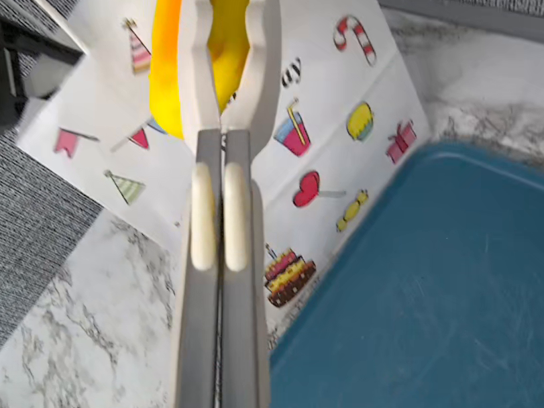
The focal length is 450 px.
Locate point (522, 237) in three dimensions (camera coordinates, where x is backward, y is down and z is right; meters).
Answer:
(-0.361, 0.023, 0.179)

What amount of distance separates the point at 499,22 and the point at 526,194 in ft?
0.568

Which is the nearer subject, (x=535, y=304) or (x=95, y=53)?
(x=95, y=53)

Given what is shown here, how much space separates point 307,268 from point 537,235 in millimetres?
168

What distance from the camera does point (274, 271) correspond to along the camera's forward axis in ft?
1.215

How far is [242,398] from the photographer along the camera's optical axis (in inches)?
3.05

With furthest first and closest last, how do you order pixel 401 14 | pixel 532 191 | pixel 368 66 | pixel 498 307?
pixel 401 14
pixel 532 191
pixel 498 307
pixel 368 66

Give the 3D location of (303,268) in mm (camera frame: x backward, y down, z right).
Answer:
(-393, 52, 23)

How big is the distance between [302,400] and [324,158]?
0.617 feet

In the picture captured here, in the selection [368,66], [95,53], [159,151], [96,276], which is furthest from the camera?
[96,276]

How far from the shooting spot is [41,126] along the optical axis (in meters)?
0.232

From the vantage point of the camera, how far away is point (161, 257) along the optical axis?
524mm

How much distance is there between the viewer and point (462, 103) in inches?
17.07

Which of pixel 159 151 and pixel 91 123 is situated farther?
pixel 159 151

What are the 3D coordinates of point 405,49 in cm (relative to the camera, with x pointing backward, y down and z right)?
(-48.8, -14.7, 13.1)

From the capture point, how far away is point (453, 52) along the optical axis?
461mm

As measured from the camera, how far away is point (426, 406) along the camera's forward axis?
1.115ft

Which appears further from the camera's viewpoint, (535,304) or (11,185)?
(11,185)

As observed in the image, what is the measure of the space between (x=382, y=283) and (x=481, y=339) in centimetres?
8.0

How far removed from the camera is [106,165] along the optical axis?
25.7 cm

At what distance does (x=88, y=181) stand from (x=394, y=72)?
0.745ft

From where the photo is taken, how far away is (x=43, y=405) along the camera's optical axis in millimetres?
514

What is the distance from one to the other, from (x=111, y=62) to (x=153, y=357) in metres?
0.329
